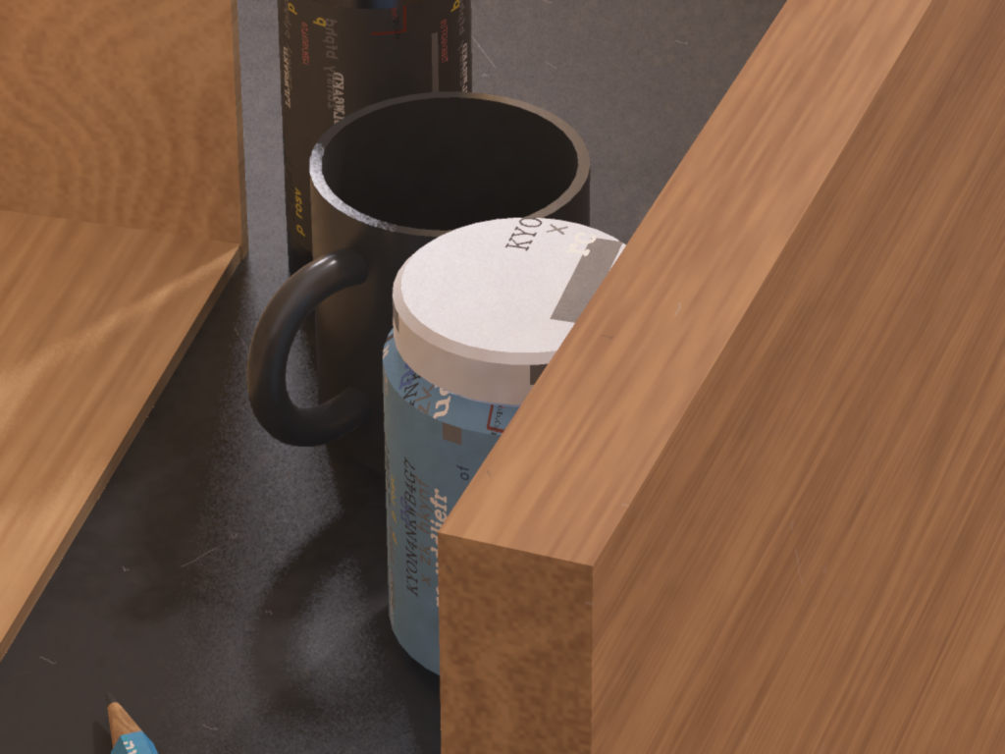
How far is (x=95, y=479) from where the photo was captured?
1088 mm

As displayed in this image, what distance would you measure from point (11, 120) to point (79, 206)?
32 mm

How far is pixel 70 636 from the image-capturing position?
3.416ft

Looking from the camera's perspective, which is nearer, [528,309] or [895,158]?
[895,158]

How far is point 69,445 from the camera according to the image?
1.101m

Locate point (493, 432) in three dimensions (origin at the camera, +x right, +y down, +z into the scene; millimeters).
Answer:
(-2, 13, 971)

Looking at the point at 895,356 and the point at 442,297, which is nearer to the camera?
the point at 895,356

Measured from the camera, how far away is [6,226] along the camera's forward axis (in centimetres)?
119.0

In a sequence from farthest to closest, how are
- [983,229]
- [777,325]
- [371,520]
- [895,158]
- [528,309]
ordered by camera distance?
[371,520] → [528,309] → [983,229] → [895,158] → [777,325]

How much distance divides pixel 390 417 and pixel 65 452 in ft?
0.444

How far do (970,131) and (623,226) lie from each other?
53.4 centimetres

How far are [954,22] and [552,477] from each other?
14.8cm

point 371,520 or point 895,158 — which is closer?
point 895,158

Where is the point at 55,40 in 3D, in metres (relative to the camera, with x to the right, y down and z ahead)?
(-0.123, -0.092, 1.160)

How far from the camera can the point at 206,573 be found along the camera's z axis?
3.486 feet

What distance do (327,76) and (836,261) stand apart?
539mm

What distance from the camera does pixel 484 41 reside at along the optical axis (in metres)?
1.286

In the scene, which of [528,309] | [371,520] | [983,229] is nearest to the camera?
[983,229]

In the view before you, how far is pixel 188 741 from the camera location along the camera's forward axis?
3.304 ft

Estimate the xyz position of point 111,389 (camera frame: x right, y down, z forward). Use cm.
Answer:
(-10.4, 0.3, 112.2)

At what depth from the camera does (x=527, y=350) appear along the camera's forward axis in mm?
963

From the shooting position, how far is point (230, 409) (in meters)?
1.123

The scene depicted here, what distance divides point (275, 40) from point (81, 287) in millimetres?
153
